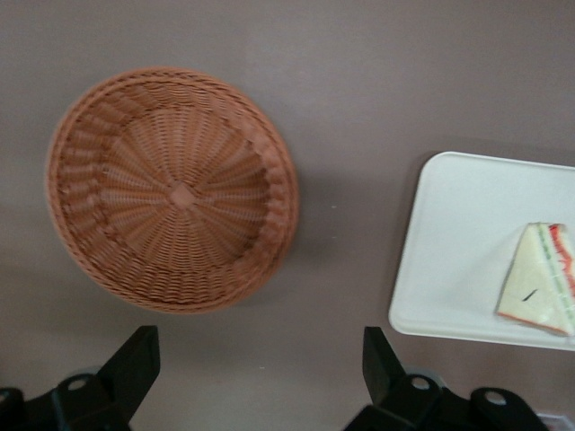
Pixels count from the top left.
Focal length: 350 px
### The tray at (459, 243) is how far from the camera? Give it in cm.
47.6 cm

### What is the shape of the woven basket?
Round, like a shallow bowl

### Of the two, the point at (454, 351) and the basket at (172, 189), which is closest to the camera?
the basket at (172, 189)

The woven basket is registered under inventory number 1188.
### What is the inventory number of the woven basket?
1188

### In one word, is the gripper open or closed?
Open

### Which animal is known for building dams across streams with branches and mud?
The beaver

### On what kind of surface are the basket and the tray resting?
They are resting on a plain, smooth grey surface.

